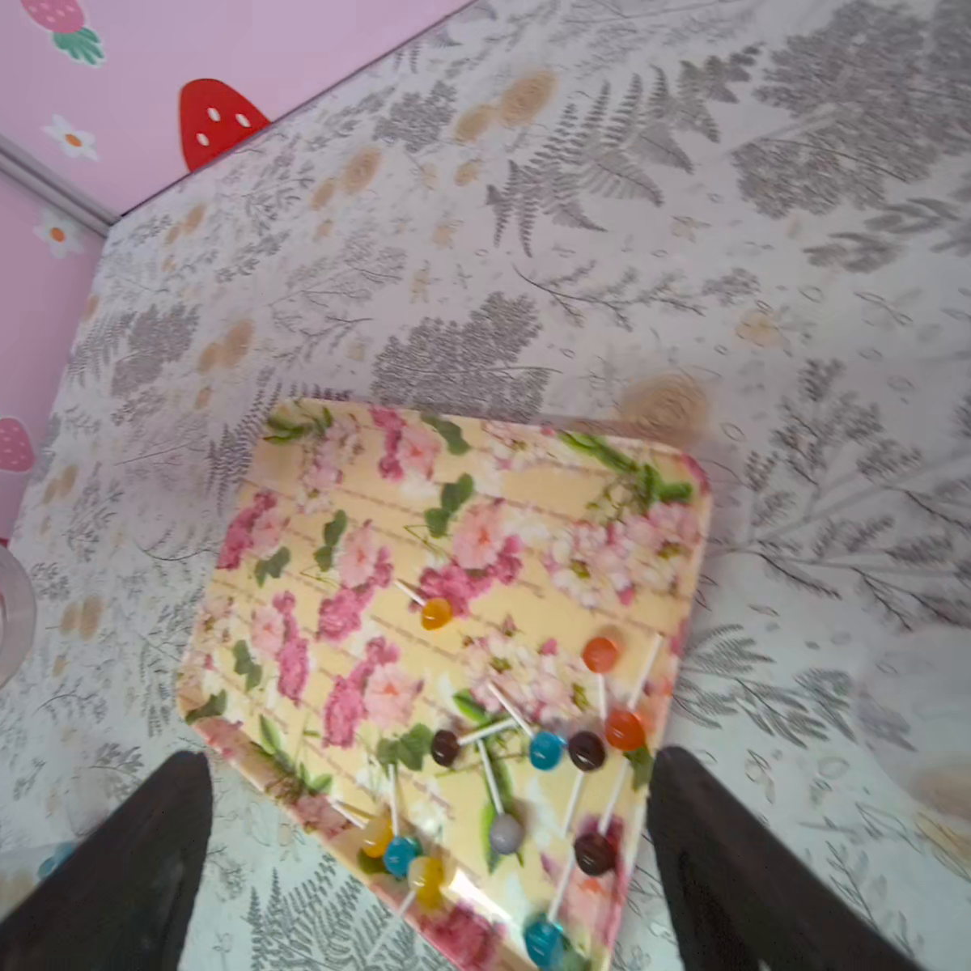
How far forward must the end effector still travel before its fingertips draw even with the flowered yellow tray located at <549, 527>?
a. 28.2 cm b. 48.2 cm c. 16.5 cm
c. 16.5 cm
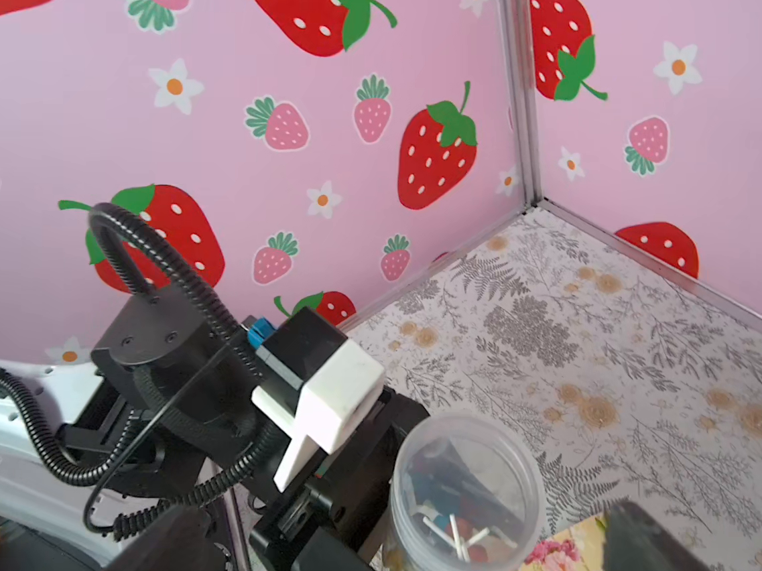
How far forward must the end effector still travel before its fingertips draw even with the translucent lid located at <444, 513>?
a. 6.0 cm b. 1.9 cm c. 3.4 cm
a. 6.0 cm
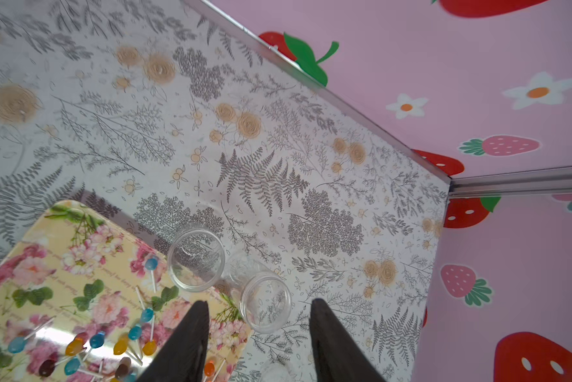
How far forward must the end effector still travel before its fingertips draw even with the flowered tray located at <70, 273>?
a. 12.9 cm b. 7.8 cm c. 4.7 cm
a. 12.9 cm
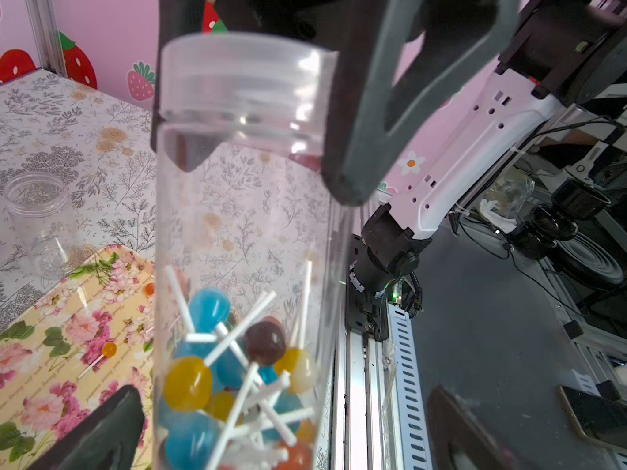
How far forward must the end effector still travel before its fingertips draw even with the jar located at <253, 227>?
0.5 cm
